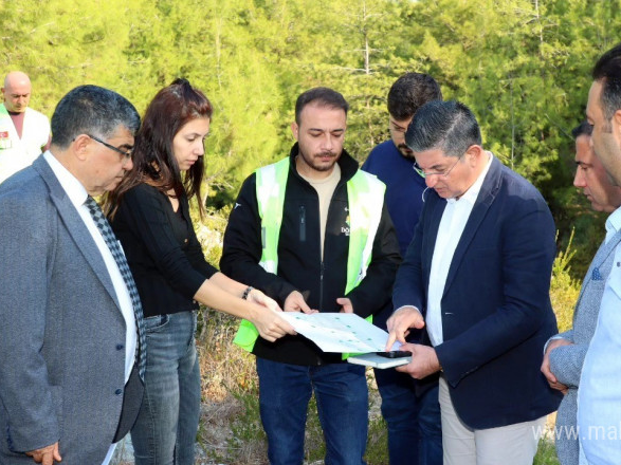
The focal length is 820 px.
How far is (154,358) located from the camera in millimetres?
3478

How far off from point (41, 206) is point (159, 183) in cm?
98

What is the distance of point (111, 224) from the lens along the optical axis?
137 inches

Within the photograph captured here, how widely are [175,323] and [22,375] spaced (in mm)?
1102

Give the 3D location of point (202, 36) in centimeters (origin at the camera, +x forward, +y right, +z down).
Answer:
(3217, -419, -765)

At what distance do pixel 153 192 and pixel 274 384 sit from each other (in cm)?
104

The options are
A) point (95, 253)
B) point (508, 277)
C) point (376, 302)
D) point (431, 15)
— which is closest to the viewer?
point (95, 253)

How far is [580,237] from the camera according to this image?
25117 millimetres

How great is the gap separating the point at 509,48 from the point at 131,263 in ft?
93.1

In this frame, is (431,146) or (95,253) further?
(431,146)

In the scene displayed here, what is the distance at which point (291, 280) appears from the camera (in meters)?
3.83

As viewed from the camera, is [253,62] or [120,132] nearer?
[120,132]

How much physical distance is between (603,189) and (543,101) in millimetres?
25298

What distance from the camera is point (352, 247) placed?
12.6 feet

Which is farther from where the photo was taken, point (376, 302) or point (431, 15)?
point (431, 15)

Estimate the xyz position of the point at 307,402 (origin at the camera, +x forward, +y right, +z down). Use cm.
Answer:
(391, -1, 81)

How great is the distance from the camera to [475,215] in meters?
3.21

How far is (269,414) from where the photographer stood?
3.81 m

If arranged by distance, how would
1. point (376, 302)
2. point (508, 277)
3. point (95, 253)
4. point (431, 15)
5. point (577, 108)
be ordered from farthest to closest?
point (431, 15) → point (577, 108) → point (376, 302) → point (508, 277) → point (95, 253)

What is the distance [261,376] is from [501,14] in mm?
29142

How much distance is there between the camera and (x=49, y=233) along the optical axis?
2.58 m

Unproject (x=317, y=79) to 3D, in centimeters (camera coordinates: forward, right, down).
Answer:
(3355, 31, -625)

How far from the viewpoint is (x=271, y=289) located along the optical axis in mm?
3743
